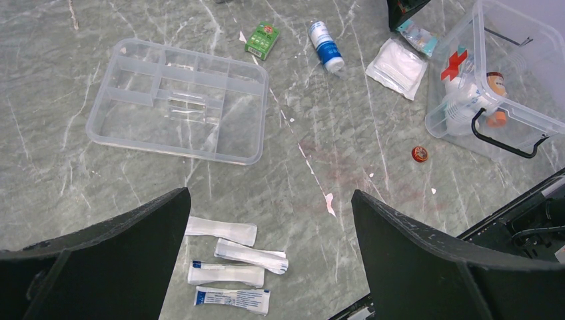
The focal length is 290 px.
The spot occupied by the green packet near (261,39) is where the white gauze packet near (398,67) needs to end up; what move in the camera's left/right, up/down and forward/back directions gets it there? Measure in m.
=> left by 0.238, up by 0.024, back by 0.059
Horizontally in the photo, is the path from the white-and-blue bottle to the divided tray near (176,100) to the right or to the left?
=> left
Which horizontal direction does the green packet near (261,39) take toward the teal packet near (416,37) in this image, right or left?
=> right
With the divided tray near (176,100) as the reference, is the red cross to its left or right in the image?
=> right
For a robot that picked up the green packet near (261,39), which way would it carry it to reach the small orange cap near (419,154), left or right in the frame?
=> right
Which direction in the image, down or up, should the red cross be moved toward the small orange cap near (419,154)?
=> down
